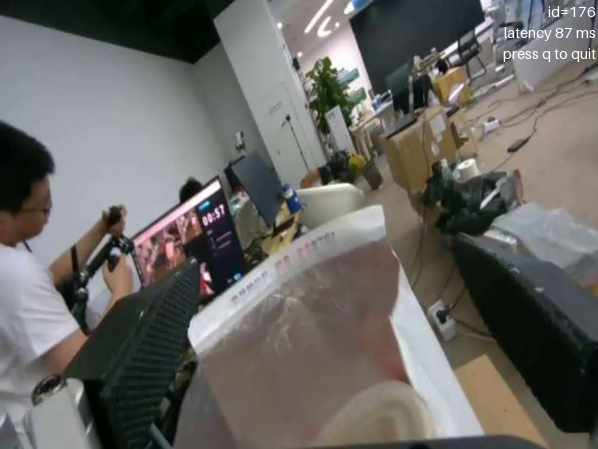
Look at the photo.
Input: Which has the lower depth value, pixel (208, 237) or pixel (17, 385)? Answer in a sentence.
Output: Between pixel (208, 237) and pixel (17, 385), the one closer to the camera is pixel (17, 385).
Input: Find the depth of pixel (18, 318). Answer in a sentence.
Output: Seen from the camera, pixel (18, 318) lies at a depth of 73 cm.
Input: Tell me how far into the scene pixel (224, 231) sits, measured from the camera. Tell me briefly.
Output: The depth at pixel (224, 231) is 134 cm.
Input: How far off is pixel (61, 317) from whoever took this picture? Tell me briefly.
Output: The distance between the lens and pixel (61, 317) is 80 cm.
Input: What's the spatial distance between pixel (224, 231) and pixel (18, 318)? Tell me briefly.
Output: Pixel (224, 231) and pixel (18, 318) sit about 72 cm from each other.
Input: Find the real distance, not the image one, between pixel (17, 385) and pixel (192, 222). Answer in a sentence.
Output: The vector from pixel (17, 385) to pixel (192, 222) has a length of 72 cm.
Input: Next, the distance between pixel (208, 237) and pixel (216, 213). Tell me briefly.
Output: As the crow flies, pixel (208, 237) to pixel (216, 213) is 9 cm.
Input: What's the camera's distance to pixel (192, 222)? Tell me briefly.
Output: The camera is separated from pixel (192, 222) by 135 cm.
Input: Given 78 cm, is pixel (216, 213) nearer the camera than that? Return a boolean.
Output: False
